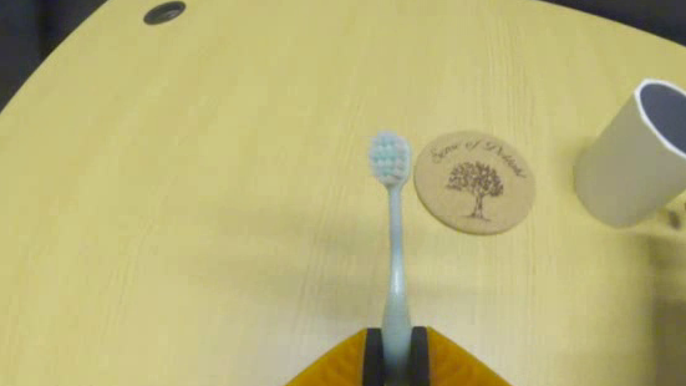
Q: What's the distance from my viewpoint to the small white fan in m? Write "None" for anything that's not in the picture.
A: None
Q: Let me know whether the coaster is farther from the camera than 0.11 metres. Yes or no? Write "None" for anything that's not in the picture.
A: Yes
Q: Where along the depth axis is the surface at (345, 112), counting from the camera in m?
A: 0.271
